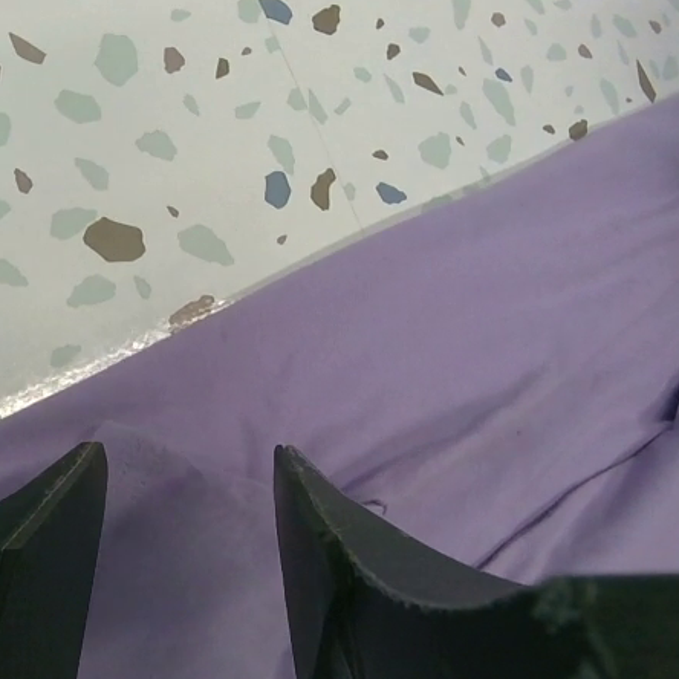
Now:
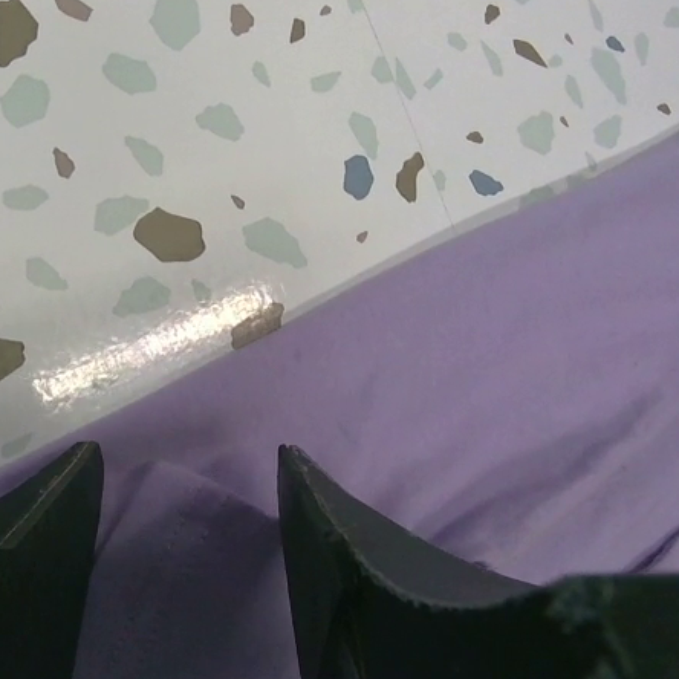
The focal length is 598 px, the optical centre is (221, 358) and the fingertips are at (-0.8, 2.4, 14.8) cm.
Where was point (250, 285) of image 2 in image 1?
[184, 280]
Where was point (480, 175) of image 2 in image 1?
[386, 186]
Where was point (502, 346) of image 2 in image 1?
[406, 330]
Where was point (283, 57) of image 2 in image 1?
[210, 90]
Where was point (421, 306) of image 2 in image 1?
[334, 297]
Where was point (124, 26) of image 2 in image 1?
[73, 67]
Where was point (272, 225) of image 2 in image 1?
[203, 230]
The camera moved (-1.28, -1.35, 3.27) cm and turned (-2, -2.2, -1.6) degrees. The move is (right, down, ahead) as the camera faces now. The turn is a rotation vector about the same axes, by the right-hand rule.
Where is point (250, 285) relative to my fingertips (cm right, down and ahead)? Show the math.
In image 1: (184, 280)
Lens distortion: small
Corrected for the turn = (184, 280) rotated by (2, 2.2, 1.6) degrees = (209, 258)
Shift in x = 209 - 250 = -41 px
Pixels from centre = 209 - 221 = -12 px
Depth = (focal length * move right - pixels from centre * move ahead) / shift = (598 * (-1.28) - (-12) * 3.27) / (-41) = (-765.44 - (-39.24)) / (-41) = -726.2 / (-41) = 17.7 cm
Right of the camera = (x - centre x) * depth / focal length = (250 - 221) * 17.7 / 598 = 0.9 cm
Down from the camera = (y - centre y) * depth / focal length = (285 - 358) * 17.7 / 598 = -2.2 cm
Offset = (right, down, depth) - fingertips = (0.9, -2.2, 17.7) - (-0.8, 2.4, 14.8) = (1.7, -4.6, 2.9) cm
Between the fingers? no
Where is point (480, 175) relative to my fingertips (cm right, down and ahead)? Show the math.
In image 1: (386, 186)
Lens distortion: small
Corrected for the turn = (386, 186) rotated by (2, 2.2, 1.6) degrees = (418, 166)
Shift in x = 418 - 480 = -62 px
Pixels from centre = 418 - 221 = 197 px
Depth = (focal length * move right - pixels from centre * move ahead) / shift = (598 * (-1.28) - 197 * 3.27) / (-62) = (-765.44 - 644.19) / (-62) = -1409.63 / (-62) = 22.7 cm
Right of the camera ≈ 10.0 cm
Down from the camera ≈ -7.0 cm
Offset = (right, down, depth) - fingertips = (10.0, -7.0, 22.7) - (-0.8, 2.4, 14.8) = (10.8, -9.4, 7.9) cm
Between the fingers? no
